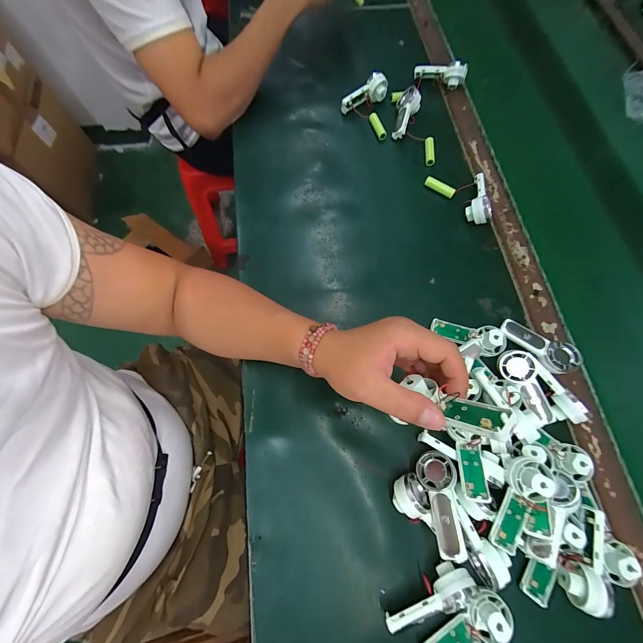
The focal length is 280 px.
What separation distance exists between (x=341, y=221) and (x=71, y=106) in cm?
151.3

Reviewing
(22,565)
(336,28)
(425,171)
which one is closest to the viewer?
(22,565)

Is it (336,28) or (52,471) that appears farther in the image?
(336,28)

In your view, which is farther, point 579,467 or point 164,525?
point 164,525

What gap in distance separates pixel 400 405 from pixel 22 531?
0.940ft

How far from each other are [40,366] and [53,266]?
0.08 m

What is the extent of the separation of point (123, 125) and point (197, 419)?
4.943 ft

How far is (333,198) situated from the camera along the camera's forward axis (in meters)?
0.46

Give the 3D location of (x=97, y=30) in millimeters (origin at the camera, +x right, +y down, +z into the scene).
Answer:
(-386, -501, 488)

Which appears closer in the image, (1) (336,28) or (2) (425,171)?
(2) (425,171)

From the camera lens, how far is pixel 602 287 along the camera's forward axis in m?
0.77

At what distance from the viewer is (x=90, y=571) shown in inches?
10.06

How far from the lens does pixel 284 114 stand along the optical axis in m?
0.52

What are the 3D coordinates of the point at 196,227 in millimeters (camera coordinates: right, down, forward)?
(-555, -416, 1263)

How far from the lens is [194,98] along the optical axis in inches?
17.12

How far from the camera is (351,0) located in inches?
19.77

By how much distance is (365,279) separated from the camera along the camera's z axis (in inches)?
16.45

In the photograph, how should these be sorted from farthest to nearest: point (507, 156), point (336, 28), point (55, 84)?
point (55, 84), point (507, 156), point (336, 28)

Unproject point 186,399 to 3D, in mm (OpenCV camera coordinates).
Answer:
(-202, 117, 425)

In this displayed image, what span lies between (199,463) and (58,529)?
17.4 centimetres

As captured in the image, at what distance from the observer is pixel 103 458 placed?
0.28 m

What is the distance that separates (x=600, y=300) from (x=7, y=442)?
113.3 cm

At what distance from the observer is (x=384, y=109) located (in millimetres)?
497
